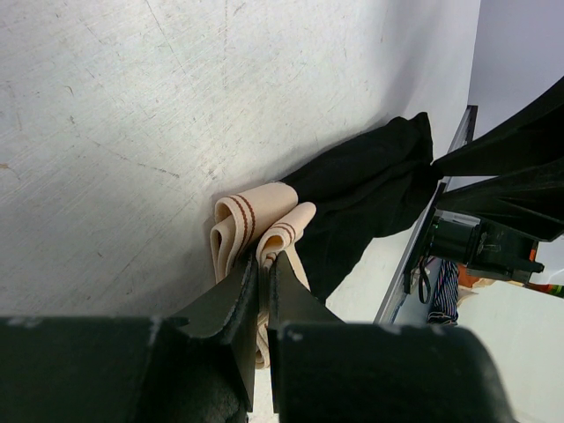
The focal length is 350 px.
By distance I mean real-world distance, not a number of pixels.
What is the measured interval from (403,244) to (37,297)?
41.5 centimetres

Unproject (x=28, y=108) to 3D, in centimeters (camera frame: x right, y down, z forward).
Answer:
(-5.7, -2.4, 7.7)

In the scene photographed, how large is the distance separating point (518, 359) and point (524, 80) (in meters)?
1.292

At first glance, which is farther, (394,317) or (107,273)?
(394,317)

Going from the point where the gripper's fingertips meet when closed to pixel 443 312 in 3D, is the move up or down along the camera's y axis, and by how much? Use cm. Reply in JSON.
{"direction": "down", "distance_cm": 22.3}

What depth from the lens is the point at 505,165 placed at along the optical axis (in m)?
0.259

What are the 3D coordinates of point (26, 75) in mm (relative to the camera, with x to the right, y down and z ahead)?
(-56, -31, 75)

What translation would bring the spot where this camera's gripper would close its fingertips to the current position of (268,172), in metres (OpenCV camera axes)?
(0.000, -0.037, 0.010)

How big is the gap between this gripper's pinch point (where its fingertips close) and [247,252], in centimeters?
1.6

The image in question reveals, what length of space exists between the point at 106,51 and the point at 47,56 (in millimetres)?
15

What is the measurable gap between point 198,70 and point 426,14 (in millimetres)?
281

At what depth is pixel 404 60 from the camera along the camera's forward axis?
0.280 m

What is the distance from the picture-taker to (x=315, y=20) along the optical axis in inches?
6.42

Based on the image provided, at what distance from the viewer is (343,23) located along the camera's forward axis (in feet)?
0.610

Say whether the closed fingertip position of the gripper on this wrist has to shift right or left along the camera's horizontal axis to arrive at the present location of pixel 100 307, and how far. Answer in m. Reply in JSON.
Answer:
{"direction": "left", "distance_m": 0.049}

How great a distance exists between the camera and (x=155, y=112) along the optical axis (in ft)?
0.341

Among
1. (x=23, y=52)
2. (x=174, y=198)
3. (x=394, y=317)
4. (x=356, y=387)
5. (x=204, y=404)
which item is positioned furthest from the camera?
(x=394, y=317)

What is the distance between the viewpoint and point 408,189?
0.849 feet

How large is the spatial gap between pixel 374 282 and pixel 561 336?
1.522 metres

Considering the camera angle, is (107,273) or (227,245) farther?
(227,245)

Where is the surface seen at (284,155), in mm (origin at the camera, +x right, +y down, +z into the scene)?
(2, -29, 167)

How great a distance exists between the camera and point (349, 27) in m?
0.193

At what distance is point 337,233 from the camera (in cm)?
19.9

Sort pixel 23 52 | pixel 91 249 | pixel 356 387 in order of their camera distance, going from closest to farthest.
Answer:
pixel 356 387
pixel 23 52
pixel 91 249

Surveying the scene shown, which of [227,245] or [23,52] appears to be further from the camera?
[227,245]

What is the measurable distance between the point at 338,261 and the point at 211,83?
0.131 m

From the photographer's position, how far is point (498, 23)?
563mm
